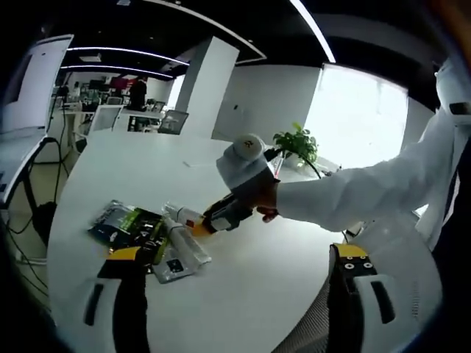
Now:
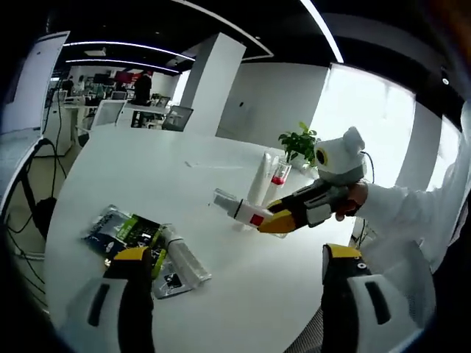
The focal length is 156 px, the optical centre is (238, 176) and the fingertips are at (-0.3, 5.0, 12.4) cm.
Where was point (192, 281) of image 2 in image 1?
[193, 264]
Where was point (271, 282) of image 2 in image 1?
[270, 266]
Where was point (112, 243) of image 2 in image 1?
[115, 233]
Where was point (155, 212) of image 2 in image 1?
[156, 205]
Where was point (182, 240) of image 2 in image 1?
[183, 227]
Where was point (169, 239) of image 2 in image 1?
[171, 226]
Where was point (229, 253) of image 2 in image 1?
[229, 238]
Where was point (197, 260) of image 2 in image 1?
[197, 244]
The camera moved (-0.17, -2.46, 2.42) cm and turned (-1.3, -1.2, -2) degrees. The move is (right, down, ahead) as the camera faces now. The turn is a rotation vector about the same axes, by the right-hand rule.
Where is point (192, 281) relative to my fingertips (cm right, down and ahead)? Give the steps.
In image 1: (193, 264)
Lens distortion: too large to triangulate
Depth ≈ 18.1 cm
Right of the camera ≈ -6.6 cm
Down from the camera ≈ 15.2 cm
From the fingertips = (right, down, depth) − fingertips = (-6.6, 15.2, 18.1) − (-0.3, 5.0, 12.4) = (-6.3, 10.2, 5.7) cm
Would the fingertips close on that exact spot? no
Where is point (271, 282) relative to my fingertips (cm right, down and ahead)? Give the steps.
In image 1: (270, 266)
Lens distortion: too large to triangulate
Depth ≈ 22.7 cm
Right of the camera ≈ 6.0 cm
Down from the camera ≈ 18.8 cm
From the fingertips = (right, down, depth) − fingertips = (6.0, 18.8, 22.7) − (-0.3, 5.0, 12.4) = (6.3, 13.8, 10.3) cm
Would the fingertips close on that exact spot? no
